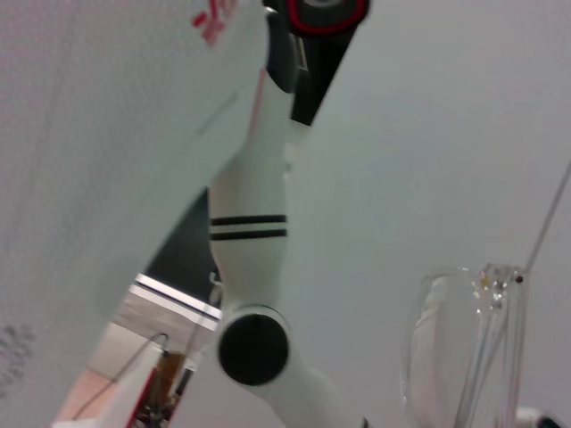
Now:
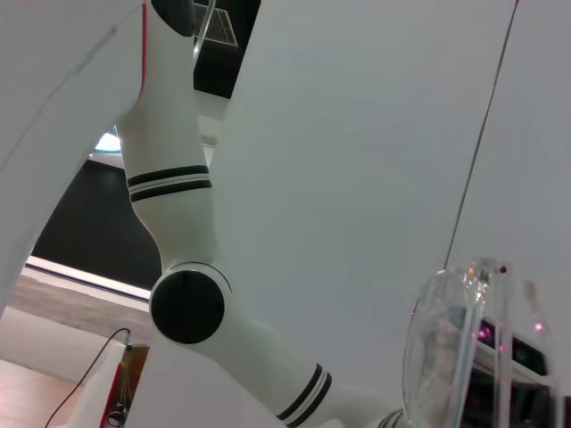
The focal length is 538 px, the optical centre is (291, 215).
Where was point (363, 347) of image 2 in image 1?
[408, 402]
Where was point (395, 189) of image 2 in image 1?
[460, 246]
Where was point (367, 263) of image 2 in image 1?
[422, 317]
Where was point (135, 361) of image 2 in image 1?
[168, 367]
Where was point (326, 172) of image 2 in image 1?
[391, 219]
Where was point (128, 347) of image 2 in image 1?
[165, 352]
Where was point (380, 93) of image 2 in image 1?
[456, 147]
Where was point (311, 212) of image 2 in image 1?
[371, 257]
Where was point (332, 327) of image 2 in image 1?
[378, 376]
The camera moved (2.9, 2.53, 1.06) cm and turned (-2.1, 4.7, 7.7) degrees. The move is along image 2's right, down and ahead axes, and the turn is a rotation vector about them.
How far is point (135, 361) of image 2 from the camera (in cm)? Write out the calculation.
Same point in image 1: (168, 367)
Lens distortion: small
Without the rotation = (168, 367) rotated by (2.1, -4.7, -7.7) degrees = (143, 367)
Disparity in x = 143 - 135 = 8 px, too small to triangulate
Depth by eye ≈ 197.7 cm
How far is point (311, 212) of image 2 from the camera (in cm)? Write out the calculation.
Same point in image 1: (371, 257)
Lens distortion: small
Without the rotation = (371, 257) rotated by (2.1, -4.7, -7.7) degrees = (330, 229)
Disparity in x = 330 - 311 = 19 px
Pixels from centre = 330 - 291 = 39 px
Depth = (focal length * move right - pixels from centre * move ahead) / disparity = (538 * 2.9 - 39 * 1.06) / 19 = (1560.2 - 41.34) / 19 = 1518.86 / 19 = 79.9 cm
